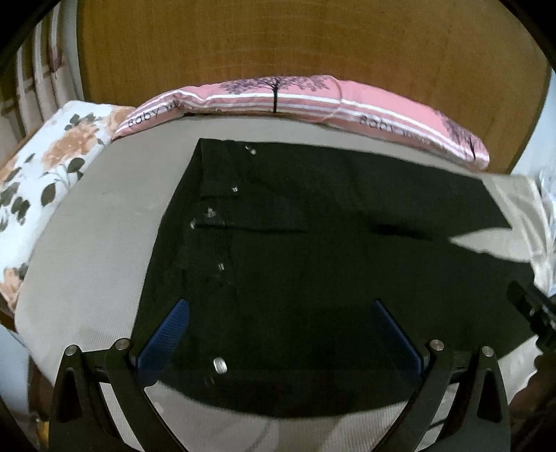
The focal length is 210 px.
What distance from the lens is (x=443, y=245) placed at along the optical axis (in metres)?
0.260

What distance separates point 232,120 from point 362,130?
29.9 cm

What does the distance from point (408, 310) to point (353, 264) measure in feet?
0.289

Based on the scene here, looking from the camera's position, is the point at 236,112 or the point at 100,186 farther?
the point at 236,112

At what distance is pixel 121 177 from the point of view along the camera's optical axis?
1.011 feet

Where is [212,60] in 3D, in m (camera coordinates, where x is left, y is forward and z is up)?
(0.199, 0.459, 0.524)

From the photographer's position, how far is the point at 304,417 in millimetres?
135

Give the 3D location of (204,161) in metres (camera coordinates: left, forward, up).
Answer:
(0.113, 0.302, 0.113)

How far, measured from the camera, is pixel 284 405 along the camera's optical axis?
0.140 m

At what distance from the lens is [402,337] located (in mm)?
71

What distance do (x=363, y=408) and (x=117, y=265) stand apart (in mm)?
316

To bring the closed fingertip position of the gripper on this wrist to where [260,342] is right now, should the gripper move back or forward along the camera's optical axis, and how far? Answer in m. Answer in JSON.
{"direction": "forward", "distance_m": 0.043}

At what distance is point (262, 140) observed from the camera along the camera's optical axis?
382mm

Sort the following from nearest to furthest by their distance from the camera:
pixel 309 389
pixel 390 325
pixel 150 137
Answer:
1. pixel 390 325
2. pixel 309 389
3. pixel 150 137

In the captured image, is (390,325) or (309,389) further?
(309,389)

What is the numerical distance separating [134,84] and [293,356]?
0.892 m

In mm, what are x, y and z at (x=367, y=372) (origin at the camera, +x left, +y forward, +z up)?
(-84, 160, -130)

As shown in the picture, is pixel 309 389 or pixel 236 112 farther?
pixel 236 112

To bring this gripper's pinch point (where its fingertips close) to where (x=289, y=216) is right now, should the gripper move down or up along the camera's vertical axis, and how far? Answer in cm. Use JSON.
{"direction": "up", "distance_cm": 5.7}

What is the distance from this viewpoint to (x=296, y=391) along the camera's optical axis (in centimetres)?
14.8

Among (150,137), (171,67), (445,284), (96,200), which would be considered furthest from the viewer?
(171,67)

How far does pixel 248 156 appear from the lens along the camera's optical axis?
0.328 metres

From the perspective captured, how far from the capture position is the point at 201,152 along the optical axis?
1.027 feet

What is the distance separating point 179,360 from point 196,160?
0.922 feet

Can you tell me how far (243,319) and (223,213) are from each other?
0.414 feet

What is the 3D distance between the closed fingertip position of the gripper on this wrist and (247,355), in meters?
0.083

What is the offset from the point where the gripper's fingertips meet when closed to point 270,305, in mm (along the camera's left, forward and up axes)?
(7, 65, -31)
